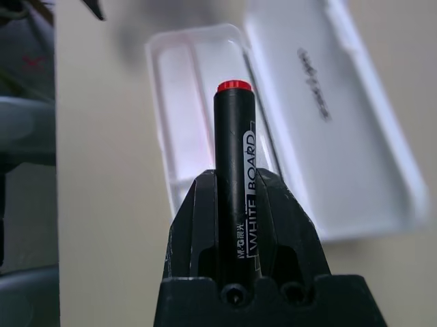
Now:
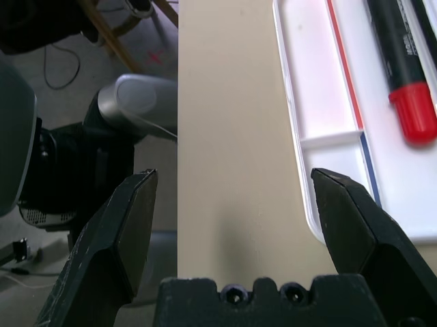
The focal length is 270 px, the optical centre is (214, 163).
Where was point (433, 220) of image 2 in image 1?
hidden
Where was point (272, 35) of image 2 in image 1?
[148, 85]
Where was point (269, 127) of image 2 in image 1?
[146, 169]
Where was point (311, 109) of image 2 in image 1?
[180, 154]
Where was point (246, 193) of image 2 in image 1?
[127, 231]
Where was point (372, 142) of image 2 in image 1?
hidden
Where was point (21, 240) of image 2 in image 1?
out of view
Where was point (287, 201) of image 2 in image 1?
[162, 235]
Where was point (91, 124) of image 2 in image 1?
out of view
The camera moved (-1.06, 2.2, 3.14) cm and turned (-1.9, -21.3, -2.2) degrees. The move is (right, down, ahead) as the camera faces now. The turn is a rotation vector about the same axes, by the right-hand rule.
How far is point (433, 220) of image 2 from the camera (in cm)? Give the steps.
Same point in image 1: hidden, so can't triangulate
Depth by eye ~ 13.4 cm
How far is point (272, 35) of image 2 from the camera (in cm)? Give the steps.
Same point in image 1: (148, 85)
Lens distortion: small
Without the rotation = (148, 85) rotated by (1.9, 21.3, 2.2) degrees = (253, 76)
Parallax in y = 76 - 35 = 41 px
Pixels from centre = 76 - 163 = -87 px
Depth = (focal length * move down - pixels from centre * move ahead) / parallax = (270 * 2.2 - (-87) * 3.14) / 41 = (594 - (-273.18)) / 41 = 867.18 / 41 = 21.2 cm
